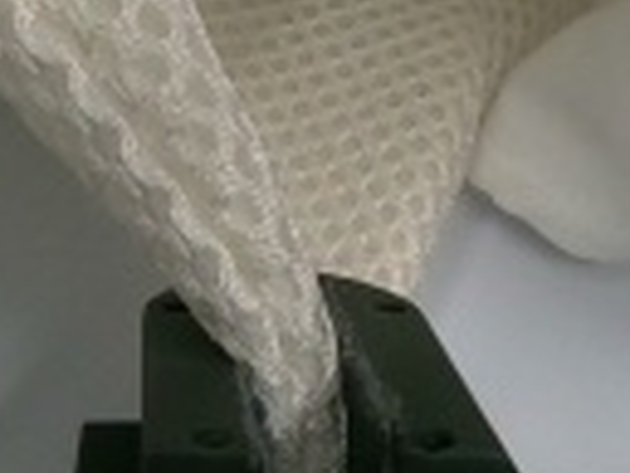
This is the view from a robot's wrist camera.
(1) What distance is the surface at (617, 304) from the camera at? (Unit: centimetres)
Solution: 19.1 centimetres
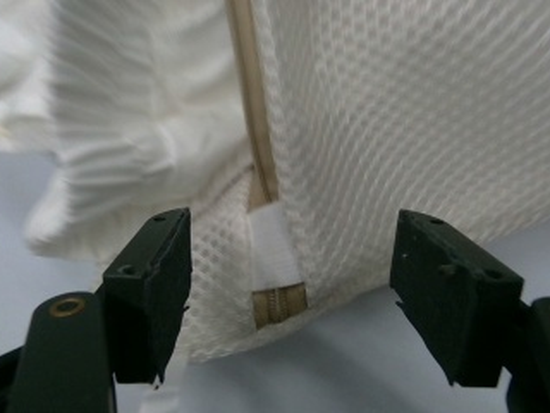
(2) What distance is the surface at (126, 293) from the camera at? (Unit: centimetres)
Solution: 6.8 centimetres
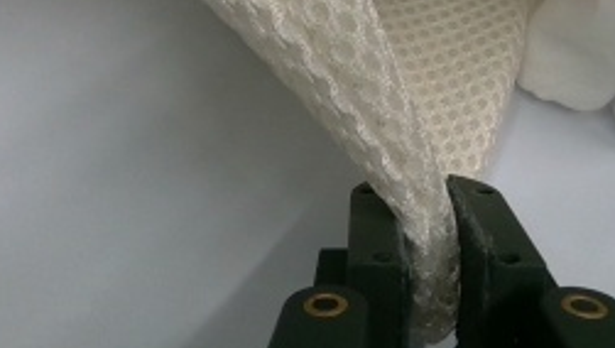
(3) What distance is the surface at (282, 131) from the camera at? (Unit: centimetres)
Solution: 16.5 centimetres
